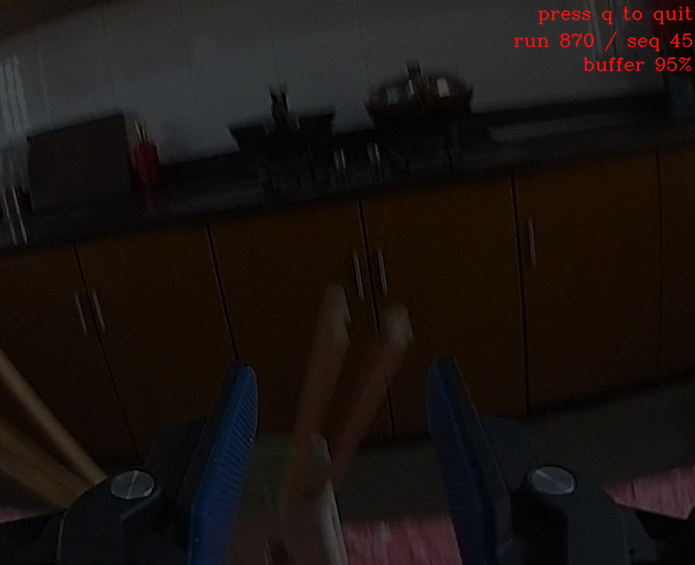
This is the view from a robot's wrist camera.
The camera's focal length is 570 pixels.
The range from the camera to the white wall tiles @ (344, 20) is 175 cm.
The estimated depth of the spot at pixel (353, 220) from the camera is 137 cm.
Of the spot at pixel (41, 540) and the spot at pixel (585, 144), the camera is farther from the spot at pixel (585, 144).
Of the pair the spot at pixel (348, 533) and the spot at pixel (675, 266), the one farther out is the spot at pixel (675, 266).
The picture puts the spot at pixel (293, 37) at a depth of 177 cm.
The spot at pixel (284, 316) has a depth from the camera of 145 cm.
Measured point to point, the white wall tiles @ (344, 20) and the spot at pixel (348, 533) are 169 cm apart.
